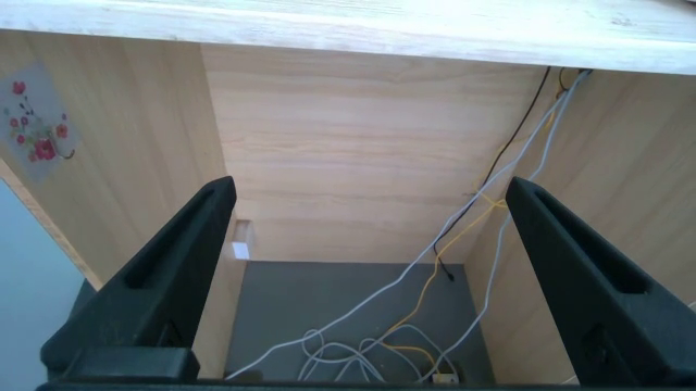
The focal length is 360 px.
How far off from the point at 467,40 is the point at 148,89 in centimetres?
42.7

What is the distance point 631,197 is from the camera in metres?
0.574

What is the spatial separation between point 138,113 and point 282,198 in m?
0.494

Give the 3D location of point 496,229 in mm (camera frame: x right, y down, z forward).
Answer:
(401, 62, 965)

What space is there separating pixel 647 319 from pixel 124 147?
1.585 ft

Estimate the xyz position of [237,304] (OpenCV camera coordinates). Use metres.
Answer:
(-0.318, 0.282, 1.026)

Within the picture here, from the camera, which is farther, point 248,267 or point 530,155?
point 248,267

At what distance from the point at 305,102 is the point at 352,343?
0.658 metres

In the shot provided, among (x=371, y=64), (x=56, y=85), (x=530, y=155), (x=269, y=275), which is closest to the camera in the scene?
(x=56, y=85)

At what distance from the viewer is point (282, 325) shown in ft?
3.285

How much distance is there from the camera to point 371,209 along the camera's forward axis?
968 millimetres

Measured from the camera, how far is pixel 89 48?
1.159 feet

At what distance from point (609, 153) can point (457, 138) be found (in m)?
0.288

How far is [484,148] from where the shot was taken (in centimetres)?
83.0

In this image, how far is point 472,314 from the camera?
106.7cm

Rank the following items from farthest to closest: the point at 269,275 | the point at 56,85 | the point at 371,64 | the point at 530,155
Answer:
1. the point at 269,275
2. the point at 530,155
3. the point at 371,64
4. the point at 56,85

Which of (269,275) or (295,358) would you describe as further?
(269,275)

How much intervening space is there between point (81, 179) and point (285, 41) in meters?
0.295

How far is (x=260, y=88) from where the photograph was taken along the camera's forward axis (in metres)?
0.693

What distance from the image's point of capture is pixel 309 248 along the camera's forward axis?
3.556 ft

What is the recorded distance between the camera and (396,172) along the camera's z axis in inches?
34.35

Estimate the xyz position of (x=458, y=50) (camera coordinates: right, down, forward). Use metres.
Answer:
(0.062, -0.088, 0.199)
